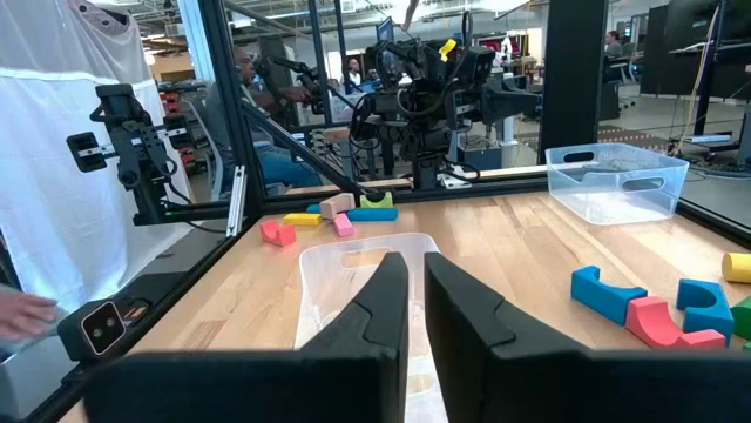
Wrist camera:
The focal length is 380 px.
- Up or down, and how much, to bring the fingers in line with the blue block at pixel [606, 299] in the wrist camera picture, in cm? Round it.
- Down: 15 centimetres
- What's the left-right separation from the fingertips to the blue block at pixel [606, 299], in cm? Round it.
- Right: 21 centimetres
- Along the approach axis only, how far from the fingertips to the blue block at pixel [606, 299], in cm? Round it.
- 22 centimetres
